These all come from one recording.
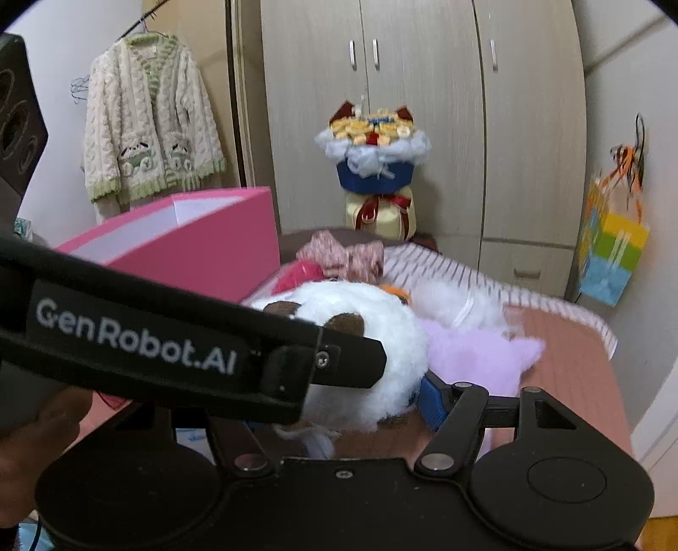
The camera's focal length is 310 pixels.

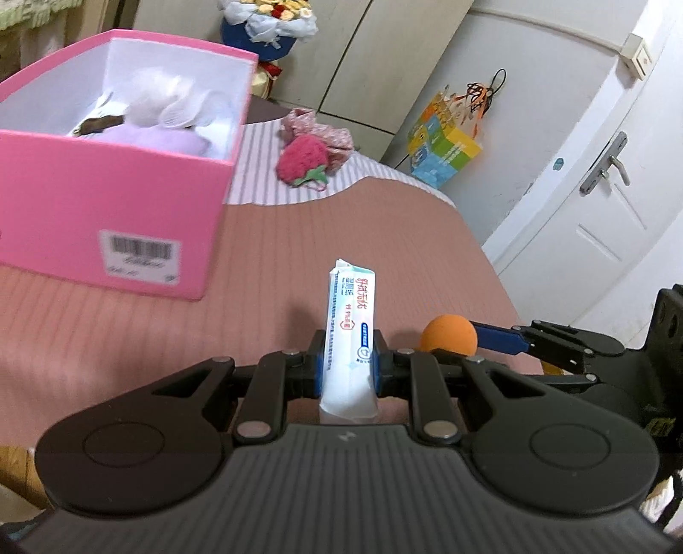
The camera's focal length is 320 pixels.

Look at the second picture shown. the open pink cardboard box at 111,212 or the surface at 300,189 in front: open pink cardboard box at 111,212
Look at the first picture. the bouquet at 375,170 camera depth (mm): 677
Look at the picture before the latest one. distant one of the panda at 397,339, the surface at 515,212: surface at 515,212
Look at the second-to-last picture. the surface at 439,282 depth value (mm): 247
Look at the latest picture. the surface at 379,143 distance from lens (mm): 1219
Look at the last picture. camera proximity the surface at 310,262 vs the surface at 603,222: surface at 310,262
